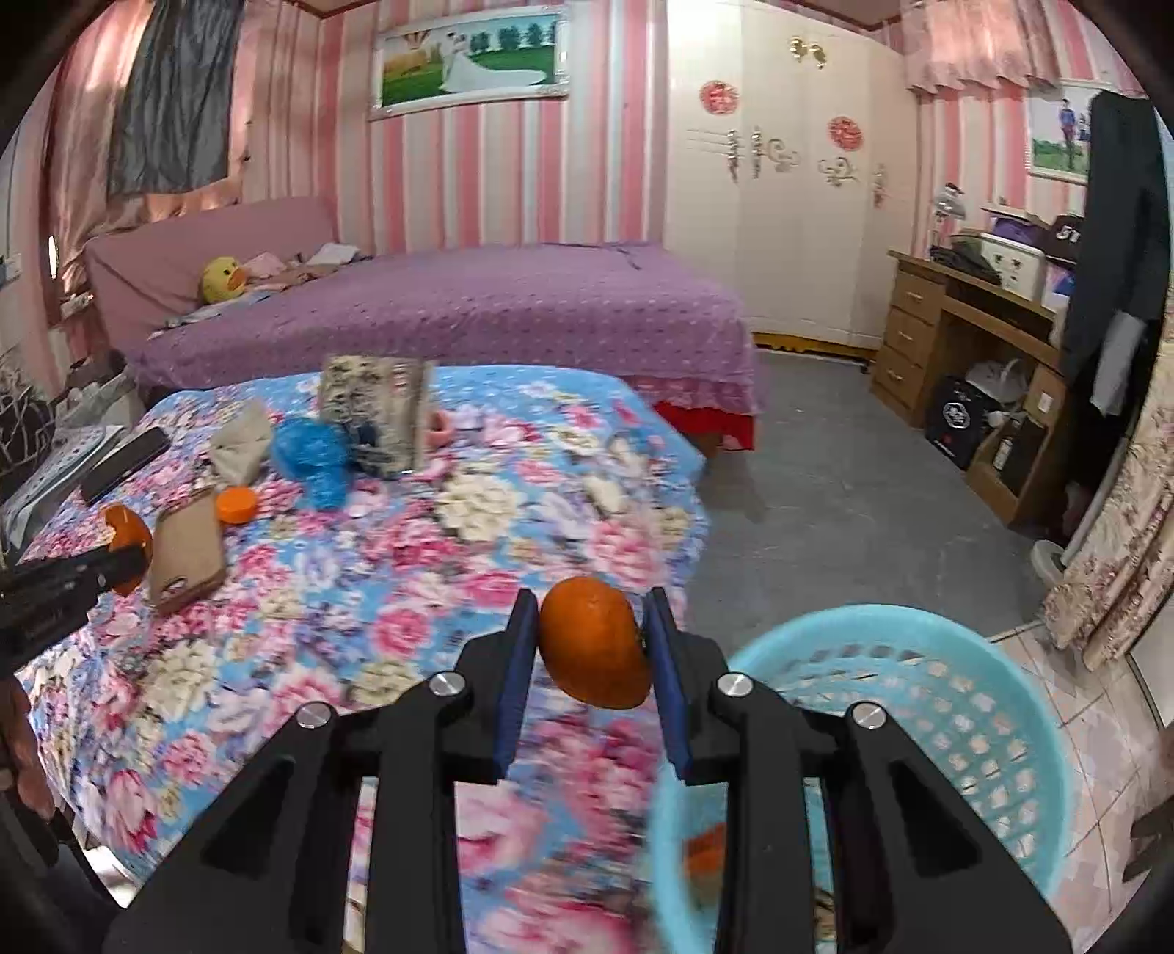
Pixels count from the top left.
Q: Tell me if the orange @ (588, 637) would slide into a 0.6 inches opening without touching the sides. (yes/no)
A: no
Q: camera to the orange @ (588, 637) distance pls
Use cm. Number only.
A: 10.6
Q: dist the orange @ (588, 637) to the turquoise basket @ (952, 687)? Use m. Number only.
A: 0.271
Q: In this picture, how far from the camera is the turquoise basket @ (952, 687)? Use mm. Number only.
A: 199
